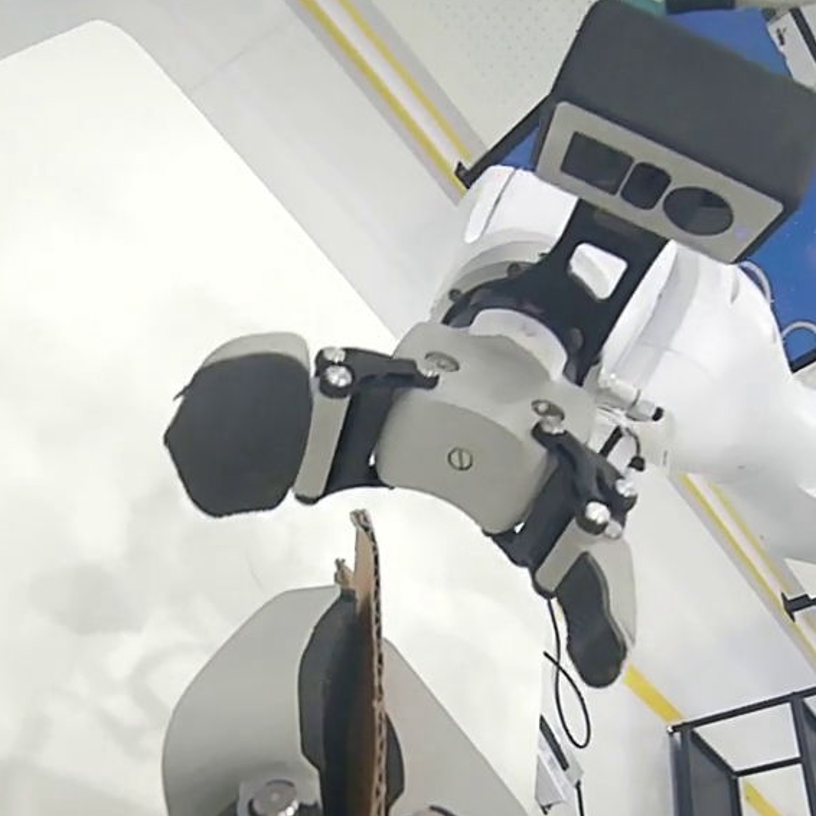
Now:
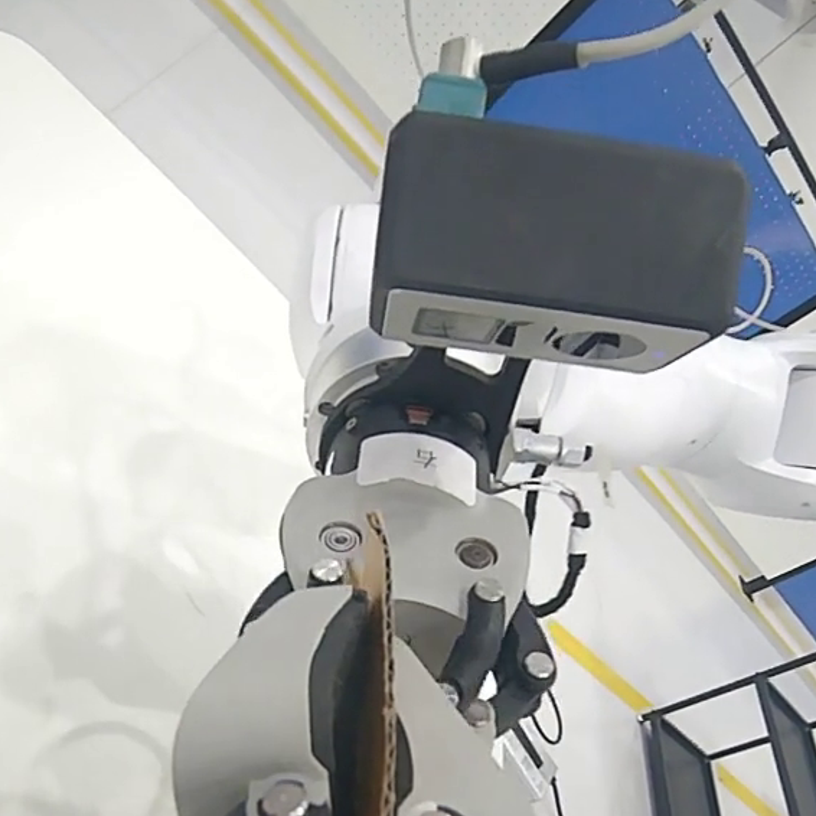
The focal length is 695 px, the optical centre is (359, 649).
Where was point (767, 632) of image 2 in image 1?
[806, 652]
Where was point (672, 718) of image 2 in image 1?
[702, 732]
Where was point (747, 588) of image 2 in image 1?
[789, 606]
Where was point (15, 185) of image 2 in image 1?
[110, 172]
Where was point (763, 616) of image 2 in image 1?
[803, 635]
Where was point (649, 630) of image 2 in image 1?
[685, 641]
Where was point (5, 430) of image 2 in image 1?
[94, 407]
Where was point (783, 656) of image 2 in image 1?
out of view
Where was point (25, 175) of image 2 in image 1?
[120, 162]
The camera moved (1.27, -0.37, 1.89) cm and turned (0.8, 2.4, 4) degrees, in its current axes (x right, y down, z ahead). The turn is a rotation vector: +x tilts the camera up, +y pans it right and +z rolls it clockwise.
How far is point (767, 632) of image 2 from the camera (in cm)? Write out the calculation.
In image 1: (806, 652)
Lens distortion: too large to triangulate
Estimated depth ~ 365.7 cm
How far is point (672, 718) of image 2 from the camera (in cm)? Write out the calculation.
In image 1: (702, 732)
Lens distortion: small
Without the rotation = (702, 732) rotated by (-0.8, -2.4, -4) degrees = (672, 717)
Parallax in y = 717 - 718 = -1 px, too small to triangulate
Estimated depth ~ 238.1 cm
